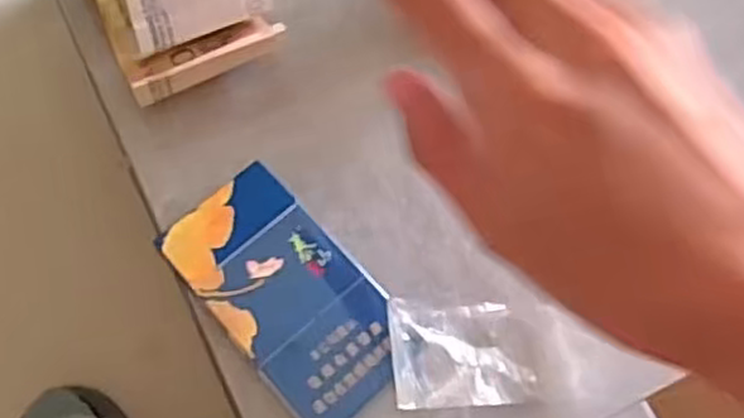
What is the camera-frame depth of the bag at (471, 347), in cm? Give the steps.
Edges: (391, 354), (532, 354)
Actual size across the line of sight ≈ 5.2 cm
Apparent size = 532 - 391 = 141 px
Focal length ≈ 840 px
Depth = focal length · actual size / apparent size = 840 · 5.2 / 141 = 31.0 cm
